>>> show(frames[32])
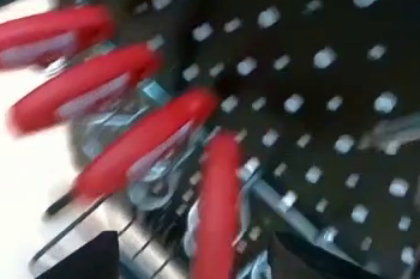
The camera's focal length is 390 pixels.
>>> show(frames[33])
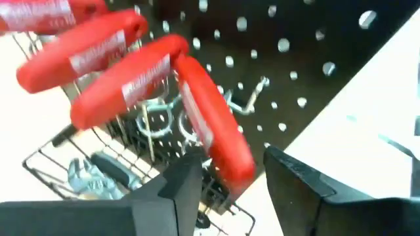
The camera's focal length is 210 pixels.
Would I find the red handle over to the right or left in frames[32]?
left
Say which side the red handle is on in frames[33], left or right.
left
